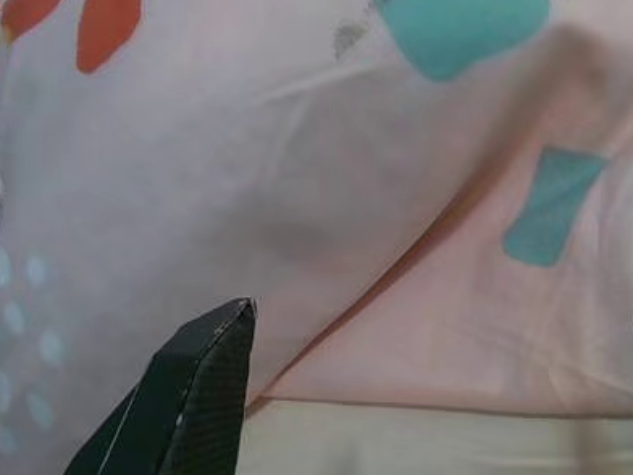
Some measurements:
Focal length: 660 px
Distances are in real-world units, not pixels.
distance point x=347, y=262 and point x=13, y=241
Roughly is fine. 5 inches
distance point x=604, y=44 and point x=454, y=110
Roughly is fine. 2 inches
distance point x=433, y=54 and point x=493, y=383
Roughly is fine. 4 inches
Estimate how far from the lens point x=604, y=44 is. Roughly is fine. 7 inches
